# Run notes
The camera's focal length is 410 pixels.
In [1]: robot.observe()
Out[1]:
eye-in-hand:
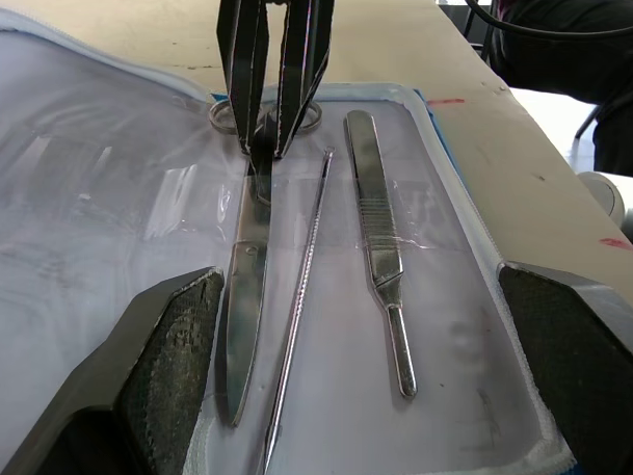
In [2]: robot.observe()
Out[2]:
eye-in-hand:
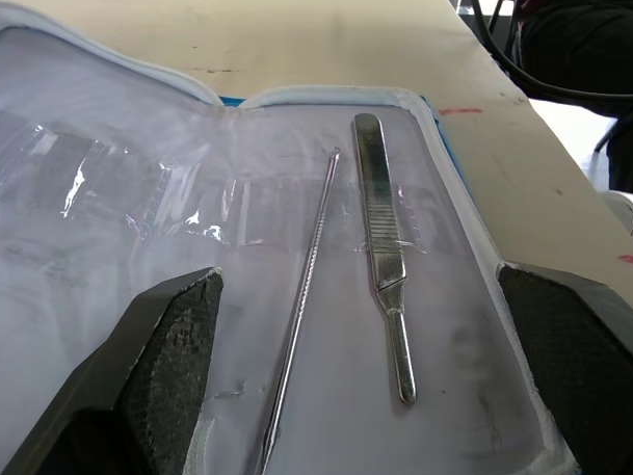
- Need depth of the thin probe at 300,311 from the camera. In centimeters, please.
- I'd estimate 9.8 centimeters.
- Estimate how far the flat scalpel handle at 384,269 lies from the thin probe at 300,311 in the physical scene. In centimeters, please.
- Roughly 2.5 centimeters.
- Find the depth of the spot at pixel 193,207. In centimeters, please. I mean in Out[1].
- I'd say 12.1 centimeters.
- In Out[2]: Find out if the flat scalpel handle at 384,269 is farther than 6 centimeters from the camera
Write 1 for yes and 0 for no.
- 1
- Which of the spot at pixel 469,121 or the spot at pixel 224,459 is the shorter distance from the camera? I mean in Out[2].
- Closer: the spot at pixel 224,459
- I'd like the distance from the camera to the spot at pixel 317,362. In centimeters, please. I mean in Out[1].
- About 9.0 centimeters.
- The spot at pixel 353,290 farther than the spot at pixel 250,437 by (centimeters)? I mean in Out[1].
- It's 2.5 centimeters deeper.
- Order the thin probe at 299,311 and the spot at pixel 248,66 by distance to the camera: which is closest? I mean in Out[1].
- That's the thin probe at 299,311.
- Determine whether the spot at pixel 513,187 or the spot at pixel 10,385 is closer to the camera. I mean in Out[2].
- Pretty sure it's the spot at pixel 10,385.
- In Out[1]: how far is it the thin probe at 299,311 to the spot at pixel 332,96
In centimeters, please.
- About 10.8 centimeters, straight-line.
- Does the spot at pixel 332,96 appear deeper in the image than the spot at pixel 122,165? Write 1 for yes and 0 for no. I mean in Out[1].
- 1
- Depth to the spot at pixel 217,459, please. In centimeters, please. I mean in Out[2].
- The camera is 7.5 centimeters from the spot at pixel 217,459.
